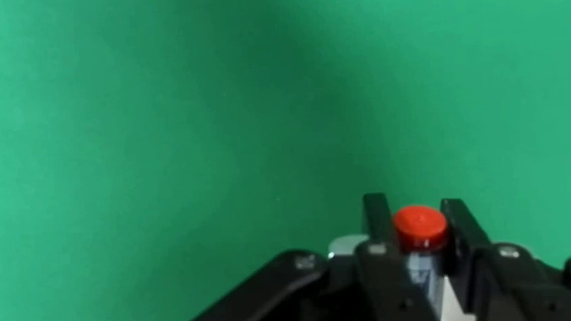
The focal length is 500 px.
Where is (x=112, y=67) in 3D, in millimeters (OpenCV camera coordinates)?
(-92, -50, 279)

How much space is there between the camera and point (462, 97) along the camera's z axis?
29.4 centimetres

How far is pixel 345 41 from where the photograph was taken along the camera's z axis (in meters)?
0.300

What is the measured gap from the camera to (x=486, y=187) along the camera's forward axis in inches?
10.76

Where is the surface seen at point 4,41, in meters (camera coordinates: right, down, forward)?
(-0.147, -0.062, 0.278)

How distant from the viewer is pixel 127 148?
26.3cm

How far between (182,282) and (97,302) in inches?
1.49

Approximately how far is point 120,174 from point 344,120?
121mm

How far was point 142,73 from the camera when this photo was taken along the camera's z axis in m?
0.279

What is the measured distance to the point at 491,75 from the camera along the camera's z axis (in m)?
0.302

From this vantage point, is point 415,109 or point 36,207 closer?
point 36,207

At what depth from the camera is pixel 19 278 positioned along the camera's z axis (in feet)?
0.773

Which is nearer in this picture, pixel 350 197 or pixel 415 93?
pixel 350 197

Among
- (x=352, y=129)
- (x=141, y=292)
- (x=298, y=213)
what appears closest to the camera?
(x=141, y=292)

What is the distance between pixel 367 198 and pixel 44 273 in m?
0.161

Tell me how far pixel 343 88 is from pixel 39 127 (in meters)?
0.160

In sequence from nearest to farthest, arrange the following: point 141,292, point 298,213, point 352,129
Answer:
point 141,292 < point 298,213 < point 352,129

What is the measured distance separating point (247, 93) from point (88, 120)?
0.271ft

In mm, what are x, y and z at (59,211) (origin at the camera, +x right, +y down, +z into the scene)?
(-107, 25, 248)

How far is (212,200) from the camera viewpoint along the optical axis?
0.843ft

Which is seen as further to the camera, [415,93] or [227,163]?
[415,93]

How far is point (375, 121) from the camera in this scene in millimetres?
282

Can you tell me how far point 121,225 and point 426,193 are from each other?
158 mm
